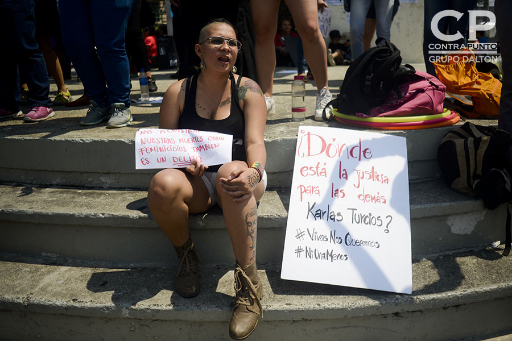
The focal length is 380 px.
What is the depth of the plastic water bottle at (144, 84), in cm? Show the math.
Edges: (142, 71), (145, 102)
Actual span ≈ 33.9 cm
Span in the image = sqrt((145 - 142)^2 + (102 - 71)^2) = 31 px
Distance from the camera = focal length * actual span / span in the image = 380 * 33.9 / 31 = 415.5 cm
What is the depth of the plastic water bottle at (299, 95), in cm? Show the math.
Edges: (298, 75), (298, 121)
Actual span ≈ 34.8 cm
Span in the image = 121 - 75 = 46 px
Distance from the camera = focal length * actual span / span in the image = 380 * 34.8 / 46 = 287.5 cm
